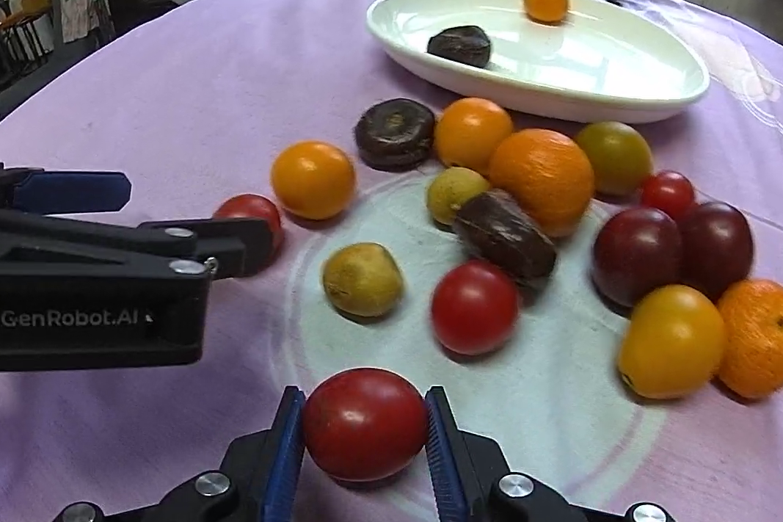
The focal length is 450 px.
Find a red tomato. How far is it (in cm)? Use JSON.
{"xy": [365, 423], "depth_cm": 10.2}
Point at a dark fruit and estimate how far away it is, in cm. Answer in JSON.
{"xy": [638, 244], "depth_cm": 14.1}
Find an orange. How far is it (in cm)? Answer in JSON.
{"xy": [540, 168], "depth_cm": 16.1}
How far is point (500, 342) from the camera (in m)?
0.143
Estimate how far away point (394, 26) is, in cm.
30.8
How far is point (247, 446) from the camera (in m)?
0.090
